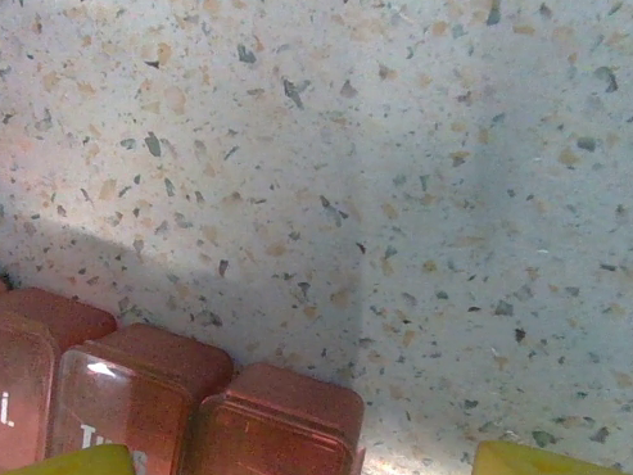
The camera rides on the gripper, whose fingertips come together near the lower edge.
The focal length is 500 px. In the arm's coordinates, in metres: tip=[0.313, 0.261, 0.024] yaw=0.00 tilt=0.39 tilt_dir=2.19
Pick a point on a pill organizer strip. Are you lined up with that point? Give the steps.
Pill organizer strip: at (138, 411)
Where the gripper would land: (300, 467)
Gap right in the image ≈ -0.027 m
Gap up in the image ≈ 0.012 m
Image right, in the arm's axes = (cos(yaw), sin(yaw)) = (cos(0.00), sin(0.00)) = (1.000, 0.000)
Image up, in the arm's axes = (-sin(yaw), cos(yaw)) = (0.000, 1.000)
Move = gap right × image right + gap up × image up = -0.027 × (1.000, 0.000) + 0.012 × (0.000, 1.000) = (-0.027, 0.012) m
New position = tip + move = (0.313, 0.261) + (-0.027, 0.012) = (0.286, 0.273) m
Distance to move = √((-0.027)² + 0.012²) = 0.030 m
Lined up (within 0.02 m)? 0.030 ≥ 0.02, so no
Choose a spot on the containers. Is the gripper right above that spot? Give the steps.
Containers: at (138, 442)
Where the gripper would land: (300, 467)
Gap right in the image ≈ -0.028 m
Gap up in the image ≈ 0.006 m
Image right, in the arm's axes = (cos(yaw), sin(yaw)) = (cos(0.00), sin(0.00)) = (1.000, 0.000)
Image up, in the arm's axes = (-sin(yaw), cos(yaw)) = (0.000, 1.000)
Move = gap right × image right + gap up × image up = -0.028 × (1.000, 0.000) + 0.006 × (0.000, 1.000) = (-0.028, 0.006) m
New position = tip + move = (0.313, 0.261) + (-0.028, 0.006) = (0.285, 0.267) m
Distance to move = √((-0.028)² + 0.006²) = 0.029 m
Lined up (within 0.02 m)? 0.029 ≥ 0.02, so no
